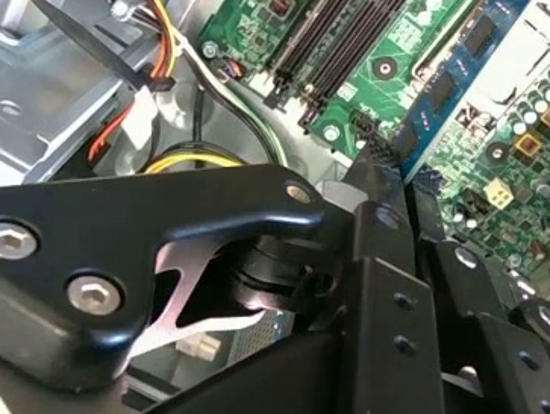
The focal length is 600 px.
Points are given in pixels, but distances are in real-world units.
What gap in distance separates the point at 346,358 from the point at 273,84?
225 millimetres

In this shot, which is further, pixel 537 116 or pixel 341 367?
pixel 537 116

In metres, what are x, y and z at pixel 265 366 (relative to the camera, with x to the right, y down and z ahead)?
(-0.001, 0.021, 0.078)

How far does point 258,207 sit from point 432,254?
39 millimetres

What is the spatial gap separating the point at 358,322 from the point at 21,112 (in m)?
0.14

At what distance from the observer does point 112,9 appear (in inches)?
10.30

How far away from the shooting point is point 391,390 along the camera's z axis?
0.07 meters

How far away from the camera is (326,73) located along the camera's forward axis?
0.29 metres

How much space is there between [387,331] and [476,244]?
10.69 inches

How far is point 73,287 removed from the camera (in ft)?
0.24

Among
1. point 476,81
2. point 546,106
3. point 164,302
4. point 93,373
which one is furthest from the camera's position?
point 546,106

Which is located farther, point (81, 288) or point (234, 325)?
point (234, 325)

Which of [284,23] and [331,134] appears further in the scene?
[331,134]

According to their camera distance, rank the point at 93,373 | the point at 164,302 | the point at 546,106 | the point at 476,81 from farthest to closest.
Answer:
the point at 546,106 > the point at 476,81 > the point at 164,302 > the point at 93,373

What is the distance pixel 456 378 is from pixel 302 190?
0.149 ft

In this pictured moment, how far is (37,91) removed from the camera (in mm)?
203

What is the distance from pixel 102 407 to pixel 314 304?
0.154 feet

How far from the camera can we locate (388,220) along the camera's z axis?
120 millimetres

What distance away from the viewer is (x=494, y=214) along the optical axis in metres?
0.32

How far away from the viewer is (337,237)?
115 millimetres

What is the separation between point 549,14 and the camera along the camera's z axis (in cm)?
26.3

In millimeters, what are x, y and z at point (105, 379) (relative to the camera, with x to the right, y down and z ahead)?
(-20, 21, 75)

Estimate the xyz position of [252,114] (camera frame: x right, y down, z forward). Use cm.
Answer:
(-1.1, -4.7, 31.2)
